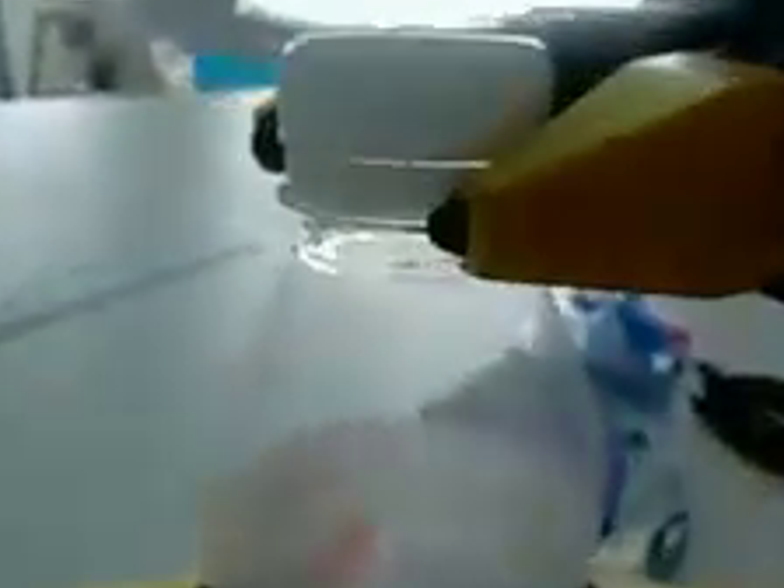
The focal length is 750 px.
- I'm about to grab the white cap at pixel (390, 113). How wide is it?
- Around 1.2 in, I'd say.
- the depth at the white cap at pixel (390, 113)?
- The white cap at pixel (390, 113) sits about 3.2 in away.
